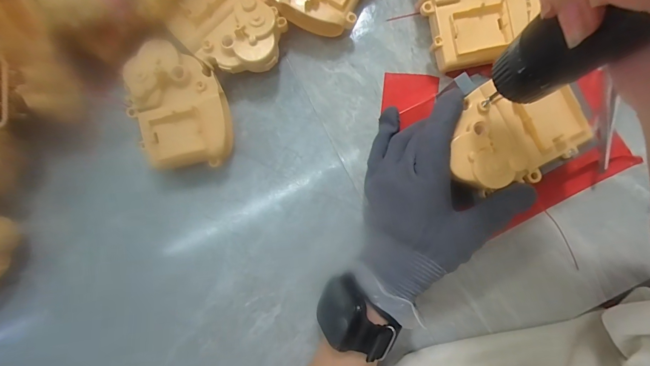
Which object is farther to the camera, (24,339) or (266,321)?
(24,339)

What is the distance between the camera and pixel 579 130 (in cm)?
21.9

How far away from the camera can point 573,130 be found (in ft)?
0.719

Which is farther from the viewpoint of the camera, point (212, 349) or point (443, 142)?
point (212, 349)

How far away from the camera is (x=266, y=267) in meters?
0.282

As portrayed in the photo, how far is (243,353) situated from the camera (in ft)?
0.912

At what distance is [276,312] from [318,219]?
0.287 ft

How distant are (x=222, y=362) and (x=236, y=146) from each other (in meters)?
0.187

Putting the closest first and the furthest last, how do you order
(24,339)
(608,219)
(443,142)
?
1. (443,142)
2. (608,219)
3. (24,339)

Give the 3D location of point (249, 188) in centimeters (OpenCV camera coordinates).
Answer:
(-6.6, 0.5, 28.3)

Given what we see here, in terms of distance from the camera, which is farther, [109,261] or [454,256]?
[109,261]

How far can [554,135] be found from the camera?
0.719 ft

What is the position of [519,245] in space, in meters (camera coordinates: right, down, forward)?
(0.165, 0.053, 0.276)

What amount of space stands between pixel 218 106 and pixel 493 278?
26.8 cm

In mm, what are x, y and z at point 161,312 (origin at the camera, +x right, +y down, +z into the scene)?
(-142, 112, 281)

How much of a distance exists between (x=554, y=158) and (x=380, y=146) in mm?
121

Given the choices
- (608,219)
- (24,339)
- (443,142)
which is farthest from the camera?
(24,339)

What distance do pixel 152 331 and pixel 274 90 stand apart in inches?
9.20

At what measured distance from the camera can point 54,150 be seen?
0.283 m

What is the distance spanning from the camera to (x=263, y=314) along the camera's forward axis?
0.279m

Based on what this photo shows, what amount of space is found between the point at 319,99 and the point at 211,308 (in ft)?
0.668

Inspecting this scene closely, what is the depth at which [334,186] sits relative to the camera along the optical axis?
0.928ft

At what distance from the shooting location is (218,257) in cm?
27.9
